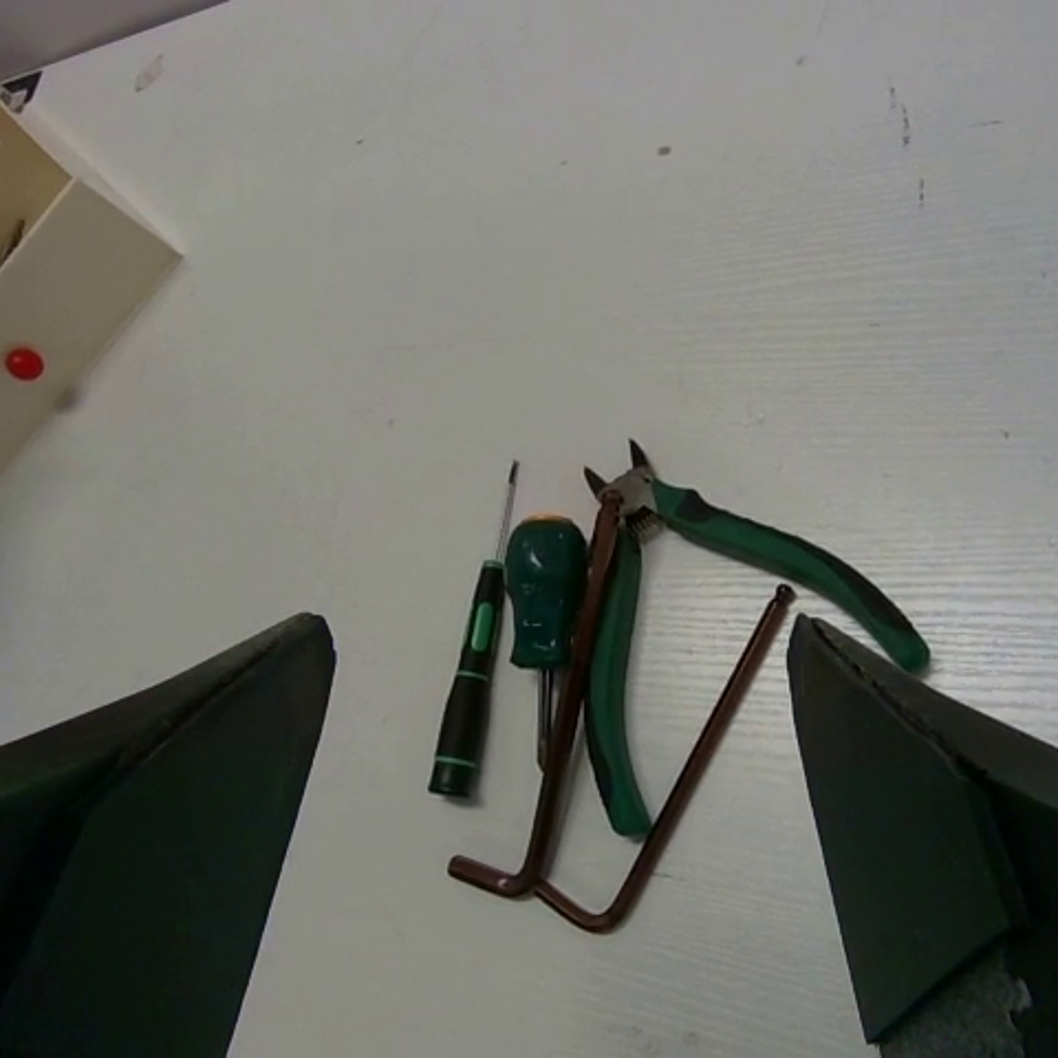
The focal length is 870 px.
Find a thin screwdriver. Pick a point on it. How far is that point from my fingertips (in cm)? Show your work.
Where the fingertips would meet: pixel (558, 638), depth ≈ 14.9 cm
Thin screwdriver: pixel (466, 715), depth ≈ 34.5 cm
Forward = object depth − fingertip depth = 34.5 − 14.9 = 19.6 cm
Right of the fingertips ≈ -4.5 cm
Down from the fingertips ≈ 5.3 cm
Straight-line distance = √(forward² + right² + down²) = √(19.6² + (-4.5)² + 5.3²) = 20.8 cm
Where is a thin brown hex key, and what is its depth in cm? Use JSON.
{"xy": [607, 920], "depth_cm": 30.6}
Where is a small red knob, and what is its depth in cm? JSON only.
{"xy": [25, 362], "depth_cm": 52.3}
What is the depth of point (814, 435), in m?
0.336
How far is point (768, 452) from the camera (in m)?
0.342
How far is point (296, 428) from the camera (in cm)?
46.0
